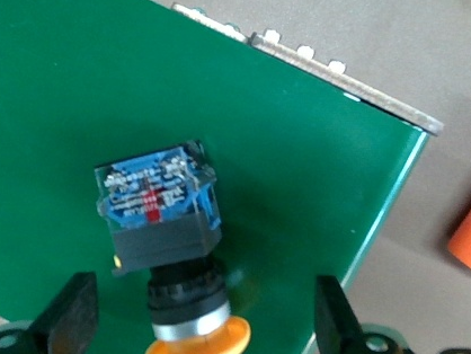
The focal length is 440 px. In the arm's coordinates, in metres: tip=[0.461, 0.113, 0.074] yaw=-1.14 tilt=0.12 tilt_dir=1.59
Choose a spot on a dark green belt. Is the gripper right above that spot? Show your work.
Dark green belt: at (9, 74)
Spot straight below the gripper: (209, 291)
Gap right in the image ≈ -0.083 m
Gap up in the image ≈ 0.083 m
Image right, in the arm's axes = (cos(yaw), sin(yaw)) = (cos(-1.14), sin(-1.14)) = (0.418, -0.909)
Image up, in the arm's axes = (-sin(yaw), cos(yaw)) = (0.909, 0.418)
Move = gap right · image right + gap up · image up = -0.083 · (0.418, -0.909) + 0.083 · (0.909, 0.418) = (0.041, 0.110) m
Goal = tip + move = (0.461, 0.113) + (0.041, 0.110) = (0.502, 0.223) m
Distance to move = √(0.041² + 0.110²) = 0.117 m
Lined up (within 0.02 m)? 0.117 ≥ 0.02, so no
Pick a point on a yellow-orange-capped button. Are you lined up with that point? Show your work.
Yellow-orange-capped button: at (162, 232)
Spot straight below the gripper: (209, 291)
Gap right in the image ≈ -0.015 m
Gap up in the image ≈ 0.025 m
Image right, in the arm's axes = (cos(yaw), sin(yaw)) = (cos(-1.14), sin(-1.14)) = (0.418, -0.909)
Image up, in the arm's axes = (-sin(yaw), cos(yaw)) = (0.909, 0.418)
Move = gap right · image right + gap up · image up = -0.015 · (0.418, -0.909) + 0.025 · (0.909, 0.418) = (0.016, 0.024) m
Goal = tip + move = (0.461, 0.113) + (0.016, 0.024) = (0.477, 0.137) m
Distance to move = √(0.016² + 0.024²) = 0.029 m
Lined up (within 0.02 m)? 0.029 ≥ 0.02, so no
